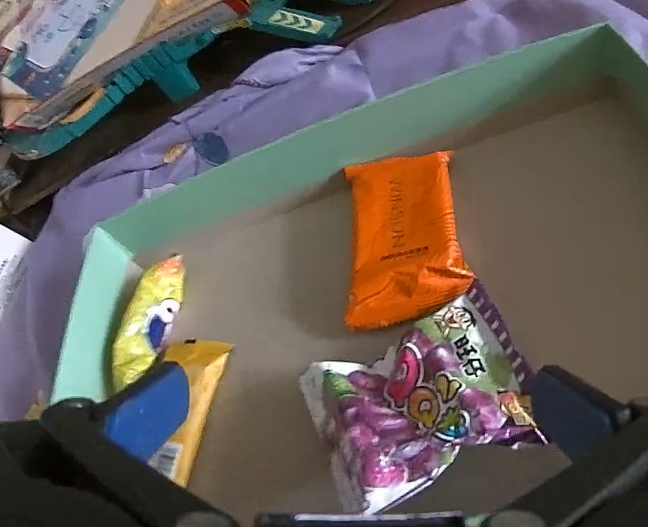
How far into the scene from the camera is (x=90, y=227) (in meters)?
0.49

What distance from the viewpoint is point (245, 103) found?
0.47 metres

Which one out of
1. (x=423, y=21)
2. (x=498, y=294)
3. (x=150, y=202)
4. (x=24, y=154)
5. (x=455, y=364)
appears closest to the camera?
(x=455, y=364)

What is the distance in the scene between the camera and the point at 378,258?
28.1cm

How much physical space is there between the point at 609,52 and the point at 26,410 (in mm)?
505

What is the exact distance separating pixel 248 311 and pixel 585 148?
23.1cm

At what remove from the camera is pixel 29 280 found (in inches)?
20.13

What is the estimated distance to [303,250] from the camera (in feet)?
1.12

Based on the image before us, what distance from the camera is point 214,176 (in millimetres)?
346

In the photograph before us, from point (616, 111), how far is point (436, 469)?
0.794ft

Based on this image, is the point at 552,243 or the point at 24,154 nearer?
the point at 552,243

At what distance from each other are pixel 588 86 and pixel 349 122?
15.5 cm

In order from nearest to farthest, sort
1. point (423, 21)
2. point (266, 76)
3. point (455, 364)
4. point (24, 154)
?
1. point (455, 364)
2. point (423, 21)
3. point (266, 76)
4. point (24, 154)

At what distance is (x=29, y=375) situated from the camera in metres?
0.41

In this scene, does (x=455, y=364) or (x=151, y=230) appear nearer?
(x=455, y=364)

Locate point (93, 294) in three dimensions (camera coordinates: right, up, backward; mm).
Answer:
(-164, -23, -353)

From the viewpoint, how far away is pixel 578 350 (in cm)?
22.5

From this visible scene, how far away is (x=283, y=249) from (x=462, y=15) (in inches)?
9.97

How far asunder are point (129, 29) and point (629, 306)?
49.9 centimetres

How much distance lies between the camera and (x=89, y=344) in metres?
0.33

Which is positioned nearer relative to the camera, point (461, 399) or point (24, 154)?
point (461, 399)

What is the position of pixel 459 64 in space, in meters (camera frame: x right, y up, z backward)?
(0.107, 0.158, -0.394)

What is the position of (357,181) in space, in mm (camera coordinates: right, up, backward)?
(20, 50, -320)
